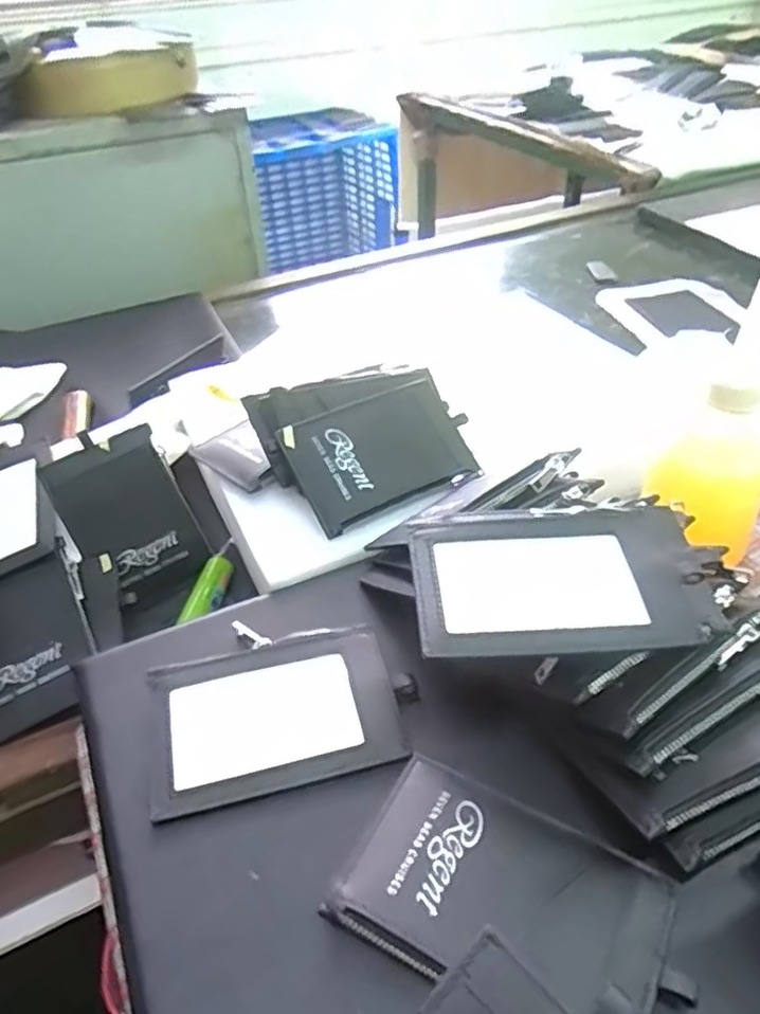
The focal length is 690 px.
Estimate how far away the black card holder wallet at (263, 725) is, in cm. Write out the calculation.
Endpoints: (152, 748), (395, 684)
Real size ≈ 11.4 cm
Size in the image = √((395 − 152)² + (748 − 684)²) = 251 px
Distance = focal length × real size / size in the image = 690 × 11.4 / 251 = 31.3 cm
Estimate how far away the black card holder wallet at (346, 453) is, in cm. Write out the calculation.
Endpoints: (275, 478), (445, 402)
Real size ≈ 11.8 cm
Size in the image = √((445 − 275)² + (478 − 402)²) = 186 px
Distance = focal length × real size / size in the image = 690 × 11.8 / 186 = 43.8 cm
